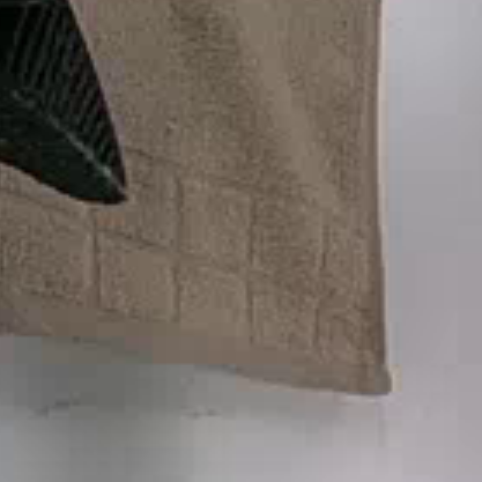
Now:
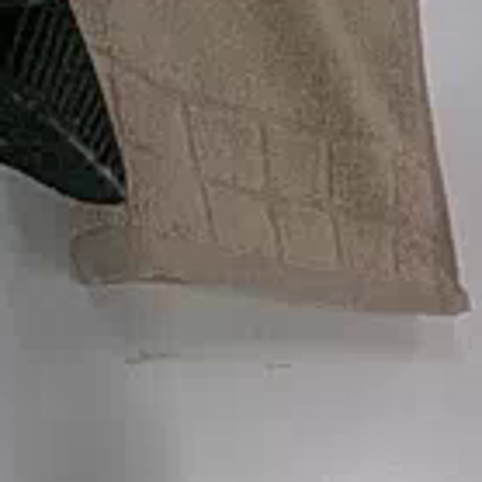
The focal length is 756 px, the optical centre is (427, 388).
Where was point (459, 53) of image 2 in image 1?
[412, 95]
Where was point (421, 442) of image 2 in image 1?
out of view
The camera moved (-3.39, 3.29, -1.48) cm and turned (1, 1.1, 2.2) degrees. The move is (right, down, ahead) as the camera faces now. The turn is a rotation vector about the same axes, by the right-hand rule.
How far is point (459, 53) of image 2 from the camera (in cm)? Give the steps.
Match in image 1: (412, 95)
Lens distortion: small
Corrected for the turn = (412, 95) rotated by (-1, -1.1, -2.2) degrees = (387, 111)
Shift in x = 387 - 459 = -72 px
Pixels from centre = 387 - 427 = -40 px
Depth = (focal length * move right - pixels from centre * move ahead) / shift = (756 * (-3.39) - (-40) * (-1.48)) / (-72) = (-2562.84 - 59.2) / (-72) = -2622.04 / (-72) = 36.4 cm
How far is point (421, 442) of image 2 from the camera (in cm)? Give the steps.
Match in image 1: out of view, so can't triangulate
Depth ≈ 32.6 cm
